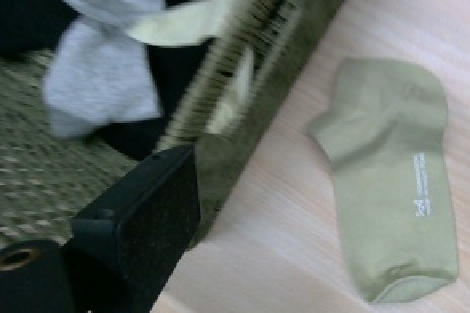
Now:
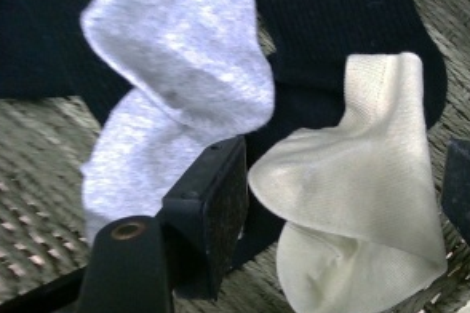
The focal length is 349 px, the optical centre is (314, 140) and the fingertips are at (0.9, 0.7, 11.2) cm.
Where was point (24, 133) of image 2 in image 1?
[16, 84]
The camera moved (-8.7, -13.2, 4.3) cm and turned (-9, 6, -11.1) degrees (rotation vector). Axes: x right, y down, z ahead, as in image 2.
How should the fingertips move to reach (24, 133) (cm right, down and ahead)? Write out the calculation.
Match in image 1: (16, 84)
Lens distortion: small
Corrected for the turn = (16, 84) rotated by (9, -6, 11.1) degrees = (-48, -54)
Parallax in y = -54 − 133 = -187 px
Pixels from centre = -54 − 140 = -194 px
Depth = (focal length × move down − pixels from centre × move ahead) / parallax = (349 × (-13.2) − (-194) × 4.3) / (-187) = (-4606.8 − (-834.2)) / (-187) = -3772.6 / (-187) = 20.2 cm
Right of the camera ≈ -17.0 cm
Down from the camera ≈ -0.4 cm
From the fingertips = (right, down, depth) − fingertips = (-17.0, -0.4, 20.2) − (0.9, 0.7, 11.2) = (-17.9, -1.1, 9.0) cm
Between the fingers? no
